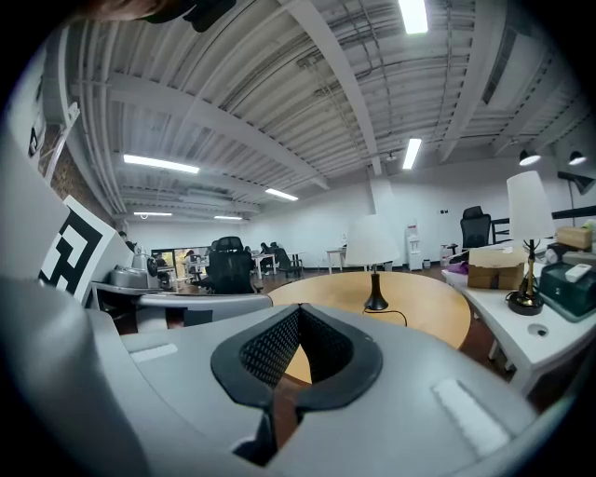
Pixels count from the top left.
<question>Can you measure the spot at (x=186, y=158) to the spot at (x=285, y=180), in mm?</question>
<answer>2771 millimetres</answer>
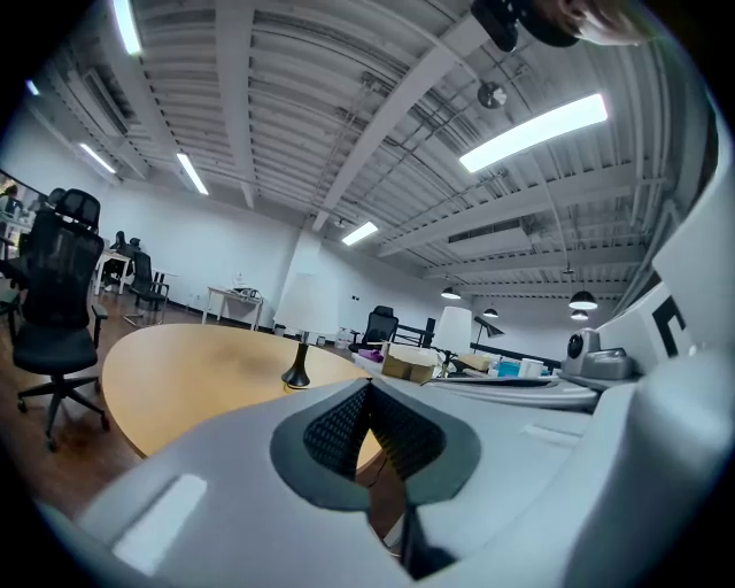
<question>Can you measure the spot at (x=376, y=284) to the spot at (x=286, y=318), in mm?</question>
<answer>4588 millimetres</answer>
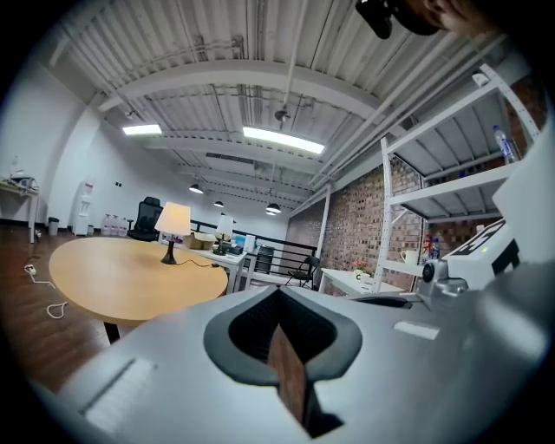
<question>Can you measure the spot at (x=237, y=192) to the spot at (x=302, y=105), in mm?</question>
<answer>4254 millimetres</answer>
